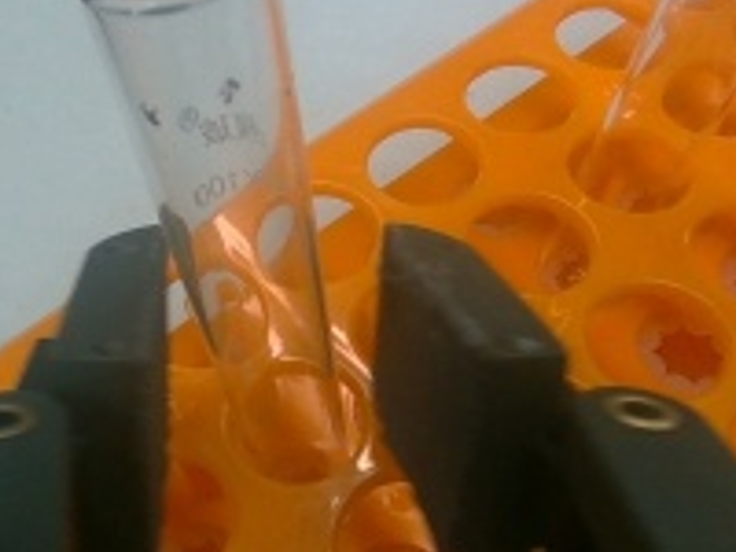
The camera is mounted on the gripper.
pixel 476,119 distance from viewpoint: 0.142 m.
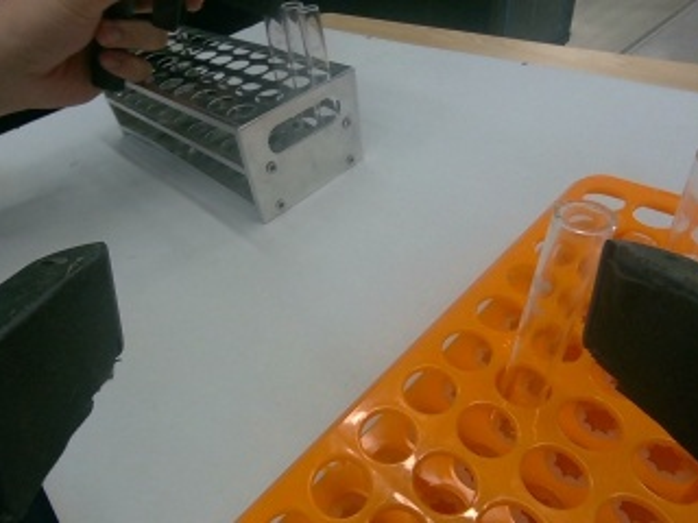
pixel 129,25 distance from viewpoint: 0.308 m.
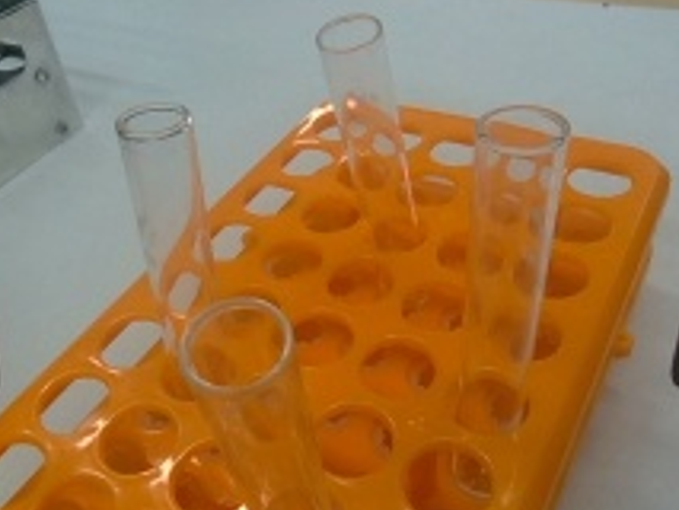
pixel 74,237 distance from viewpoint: 0.300 m.
